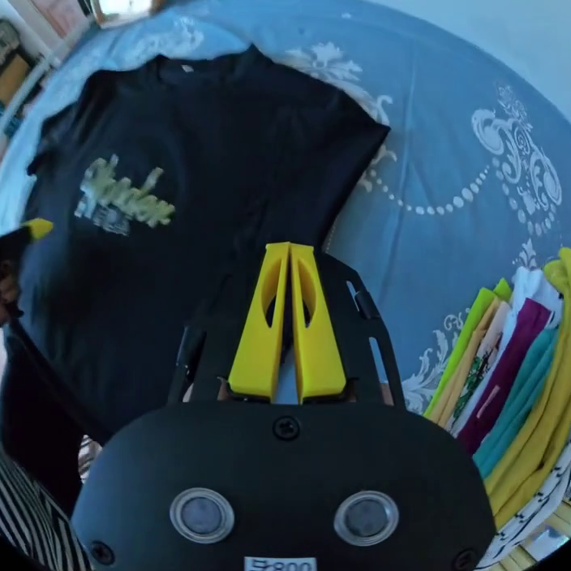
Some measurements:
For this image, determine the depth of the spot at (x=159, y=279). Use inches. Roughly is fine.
about 11 inches
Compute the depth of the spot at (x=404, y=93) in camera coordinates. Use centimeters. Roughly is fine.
about 25 centimeters
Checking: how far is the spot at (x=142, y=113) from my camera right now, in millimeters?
about 280 millimeters
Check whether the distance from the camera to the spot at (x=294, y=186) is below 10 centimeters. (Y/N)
N
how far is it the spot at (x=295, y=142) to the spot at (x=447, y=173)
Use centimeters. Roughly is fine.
about 22 centimeters
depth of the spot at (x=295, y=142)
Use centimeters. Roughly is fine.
about 25 centimeters
